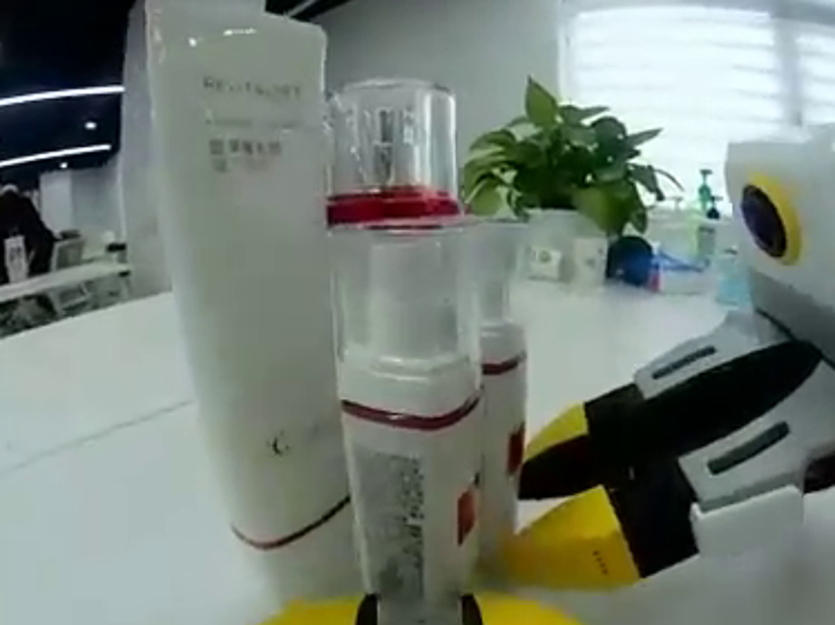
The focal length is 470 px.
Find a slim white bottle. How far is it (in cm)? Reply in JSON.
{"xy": [409, 373], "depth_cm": 9.6}
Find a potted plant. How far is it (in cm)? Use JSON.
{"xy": [563, 157], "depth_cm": 73.2}
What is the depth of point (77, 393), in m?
0.332
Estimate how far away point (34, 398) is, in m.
0.322
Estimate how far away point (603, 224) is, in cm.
71.6
